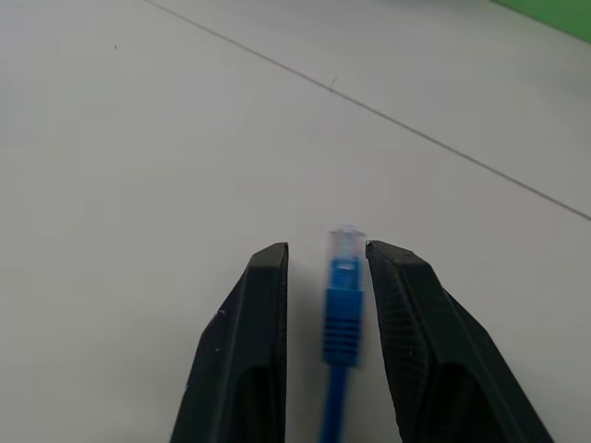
- For the log: distance between the point at (391, 311) and the point at (356, 357)? Answer in cm. Round it. Reply in plain English.
- Roughly 2 centimeters in a straight line.
- Tell me if the point at (524, 203) is farther away than the point at (475, 351). (yes/no)
- yes
- Tell me which of the point at (416, 308) and the point at (338, 429) sits nearer to the lens. Reply in plain English.
- It looks like the point at (416, 308) is nearer.
- From where this photo was taken, how far away is the point at (391, 311)? Answer in cm. Round it. Reply in plain English.
- The camera is 8 centimeters from the point at (391, 311).
